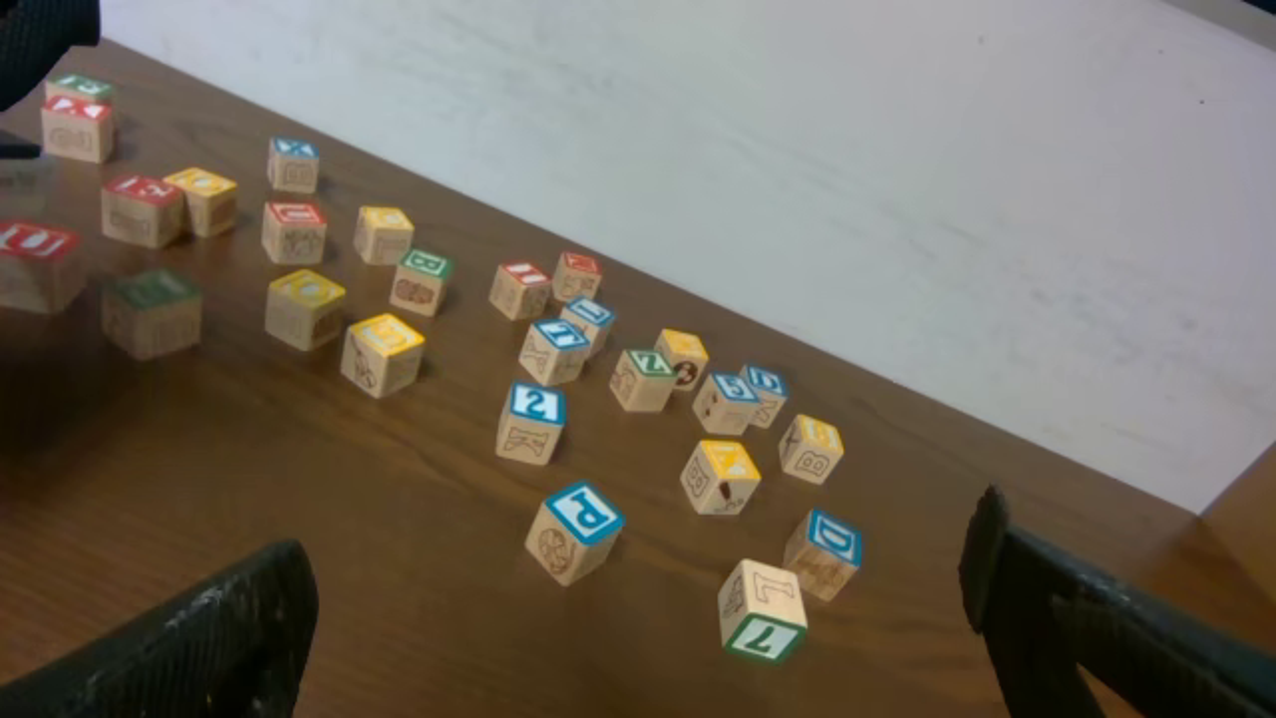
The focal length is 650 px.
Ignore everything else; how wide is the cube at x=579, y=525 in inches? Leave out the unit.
1.6
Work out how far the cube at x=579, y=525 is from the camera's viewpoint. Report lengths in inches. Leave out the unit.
11.4
